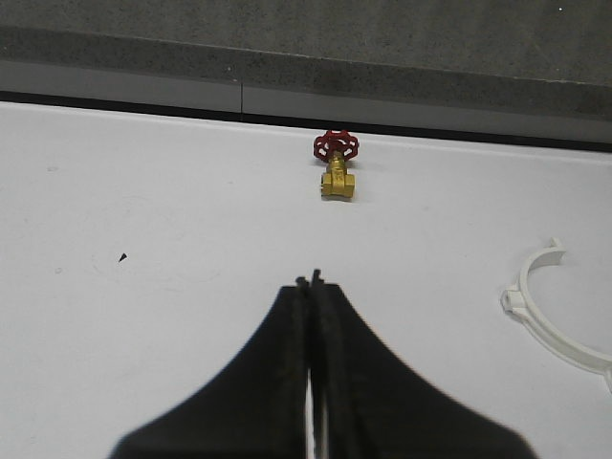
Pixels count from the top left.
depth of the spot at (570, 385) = 37 centimeters
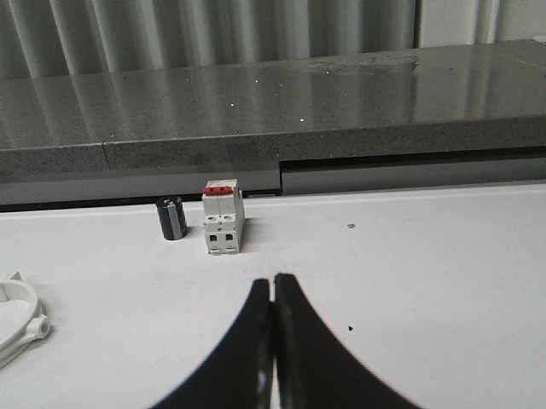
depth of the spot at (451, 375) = 31 centimeters
